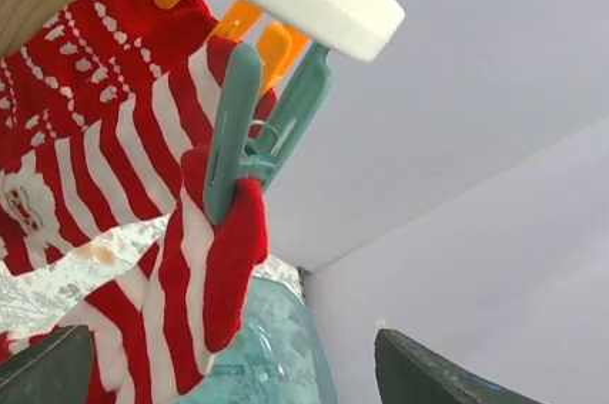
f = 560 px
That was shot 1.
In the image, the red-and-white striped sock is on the left.
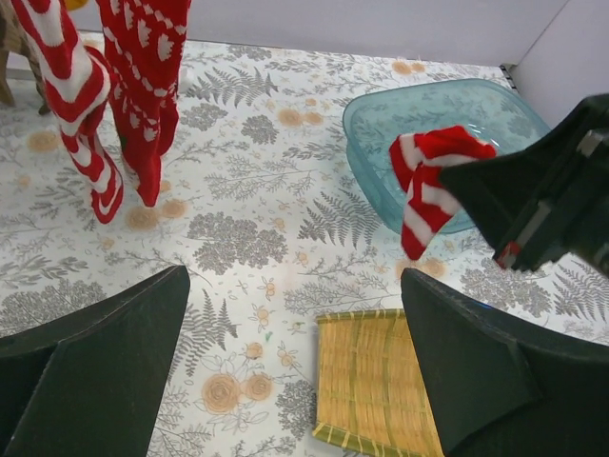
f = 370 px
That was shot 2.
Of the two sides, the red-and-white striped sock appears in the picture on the right.
